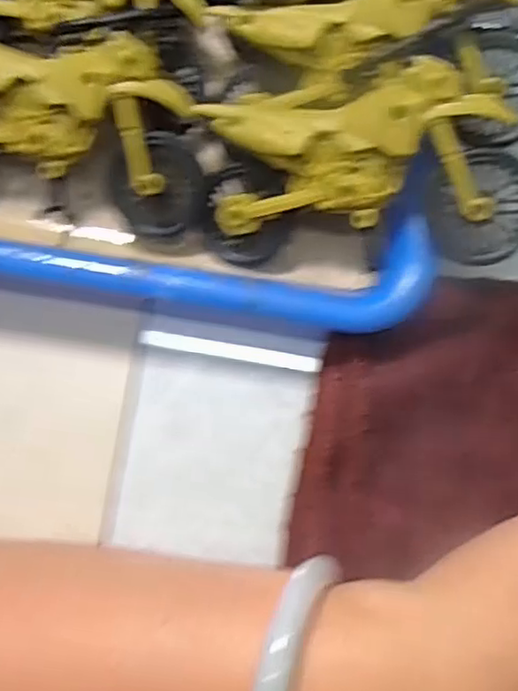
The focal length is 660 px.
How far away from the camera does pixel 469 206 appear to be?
216 millimetres

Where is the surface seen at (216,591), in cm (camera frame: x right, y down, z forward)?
(-1.4, 8.2, 22.2)

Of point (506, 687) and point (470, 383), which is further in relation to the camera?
point (470, 383)

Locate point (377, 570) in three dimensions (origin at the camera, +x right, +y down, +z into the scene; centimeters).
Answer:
(4.2, 8.0, 23.9)

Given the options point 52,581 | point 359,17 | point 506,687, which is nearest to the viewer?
point 506,687

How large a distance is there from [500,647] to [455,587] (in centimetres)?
2.0

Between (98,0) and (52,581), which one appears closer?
(52,581)

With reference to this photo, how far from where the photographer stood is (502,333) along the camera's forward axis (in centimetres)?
24.1

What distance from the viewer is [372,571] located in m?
0.239

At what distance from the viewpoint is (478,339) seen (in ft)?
0.790

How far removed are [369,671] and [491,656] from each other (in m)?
0.033

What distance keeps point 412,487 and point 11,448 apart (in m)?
0.154

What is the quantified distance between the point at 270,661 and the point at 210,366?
4.32 inches

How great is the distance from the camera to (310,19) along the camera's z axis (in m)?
0.234

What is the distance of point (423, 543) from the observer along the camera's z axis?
240 mm

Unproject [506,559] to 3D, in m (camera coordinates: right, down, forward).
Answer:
(0.072, 0.063, 0.198)

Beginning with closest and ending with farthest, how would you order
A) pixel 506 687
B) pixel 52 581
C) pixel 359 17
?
pixel 506 687, pixel 52 581, pixel 359 17

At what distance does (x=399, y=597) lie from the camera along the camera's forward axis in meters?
0.201

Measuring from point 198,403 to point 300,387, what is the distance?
0.040 metres

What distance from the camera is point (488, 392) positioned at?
24.2 cm

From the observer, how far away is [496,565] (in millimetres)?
198

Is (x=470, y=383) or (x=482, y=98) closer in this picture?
(x=482, y=98)

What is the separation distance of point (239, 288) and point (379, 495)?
3.53 inches
